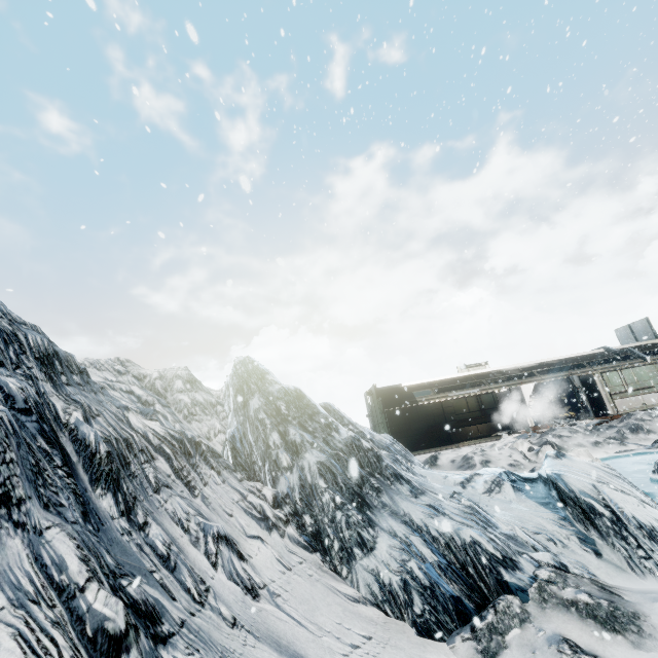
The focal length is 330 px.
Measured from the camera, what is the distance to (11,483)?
7.34 feet

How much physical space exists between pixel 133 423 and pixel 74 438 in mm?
1938

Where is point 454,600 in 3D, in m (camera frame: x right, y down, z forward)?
(1.64, 3.55, 4.29)

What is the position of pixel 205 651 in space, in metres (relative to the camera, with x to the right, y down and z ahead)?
(-0.96, 2.51, 2.56)

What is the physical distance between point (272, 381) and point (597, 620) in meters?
7.00

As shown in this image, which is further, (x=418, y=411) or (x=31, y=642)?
(x=418, y=411)

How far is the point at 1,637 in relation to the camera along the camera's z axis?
5.17 feet

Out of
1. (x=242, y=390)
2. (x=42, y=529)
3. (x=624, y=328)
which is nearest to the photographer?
(x=42, y=529)

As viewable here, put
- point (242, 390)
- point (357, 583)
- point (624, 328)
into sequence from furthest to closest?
point (624, 328) → point (242, 390) → point (357, 583)

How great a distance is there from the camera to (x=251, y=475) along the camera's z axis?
23.9ft

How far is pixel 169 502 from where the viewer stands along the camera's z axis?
405 cm

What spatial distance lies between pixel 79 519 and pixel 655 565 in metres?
7.27

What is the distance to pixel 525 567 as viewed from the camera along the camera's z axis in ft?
15.2

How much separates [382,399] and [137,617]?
19802mm

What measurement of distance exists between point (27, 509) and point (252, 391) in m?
6.43

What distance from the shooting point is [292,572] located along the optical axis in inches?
176

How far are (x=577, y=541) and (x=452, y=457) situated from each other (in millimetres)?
10628

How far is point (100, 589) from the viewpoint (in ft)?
6.98

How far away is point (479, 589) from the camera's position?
177 inches

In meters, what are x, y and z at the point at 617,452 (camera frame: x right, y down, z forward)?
(12.37, 5.32, 14.12)

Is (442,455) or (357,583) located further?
(442,455)

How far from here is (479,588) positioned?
4508 millimetres

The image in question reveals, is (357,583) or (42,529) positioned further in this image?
(357,583)
